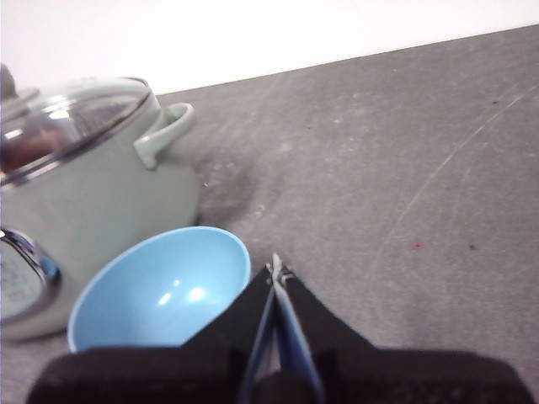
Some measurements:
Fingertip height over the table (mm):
125
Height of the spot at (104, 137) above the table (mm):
137
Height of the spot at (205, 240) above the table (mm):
49
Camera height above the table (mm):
219
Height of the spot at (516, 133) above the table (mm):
0
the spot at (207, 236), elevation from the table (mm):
53
